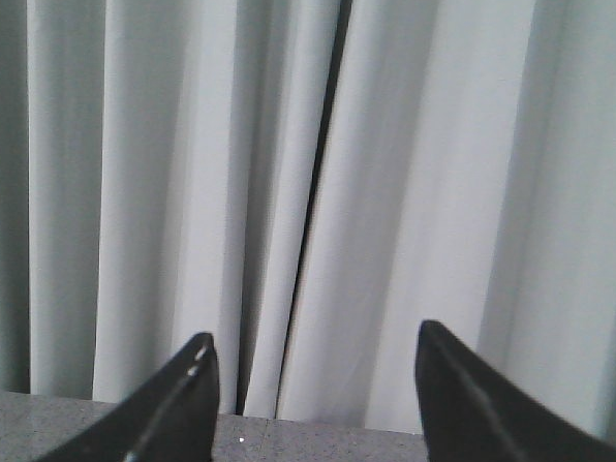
depth at the surface at (286,456) ... 588mm
measured depth of the surface at (9,158) ... 648mm
the surface at (471,186) observed depth ... 611mm
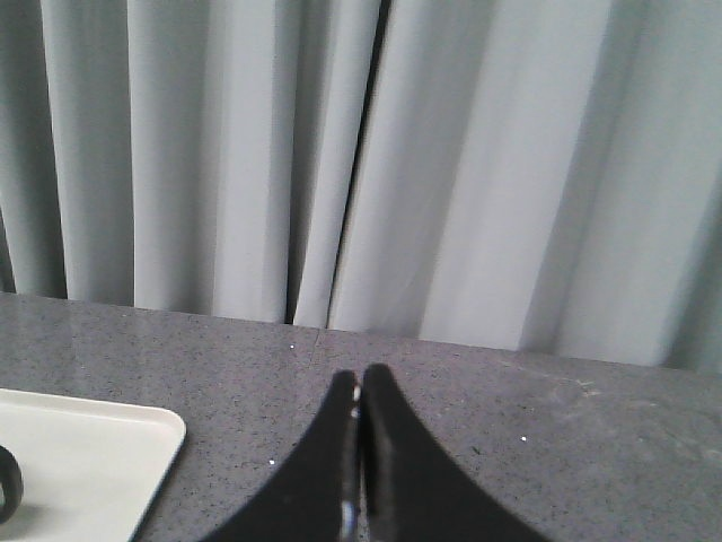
depth at the surface at (505,23) ... 587mm
measured depth of the surface at (150,185) ... 634mm
the surface at (563,146) observed depth ... 594mm
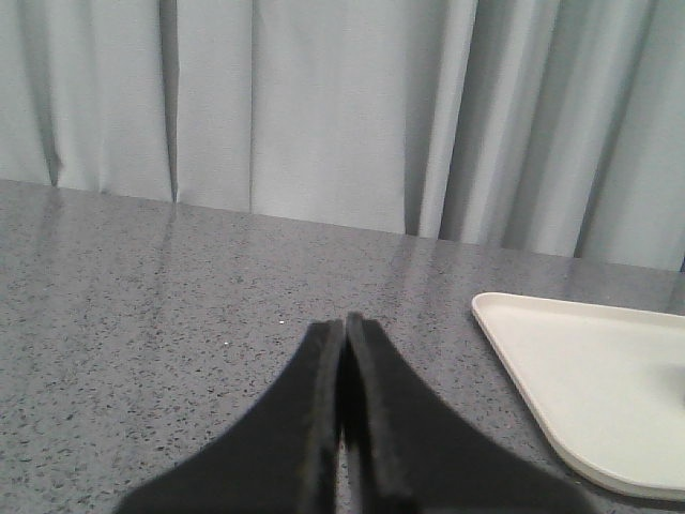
depth at the surface at (289,26) ... 593mm
measured depth of the surface at (611,35) ... 588mm
the surface at (659,59) observed depth ... 628mm
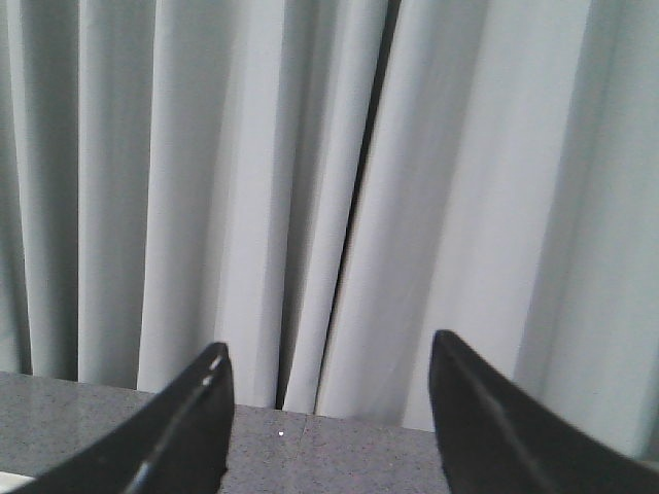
depth at the surface at (363,313) ... 636mm
measured depth of the surface at (94,416) ... 611mm
the surface at (64,286) observed depth ... 700mm
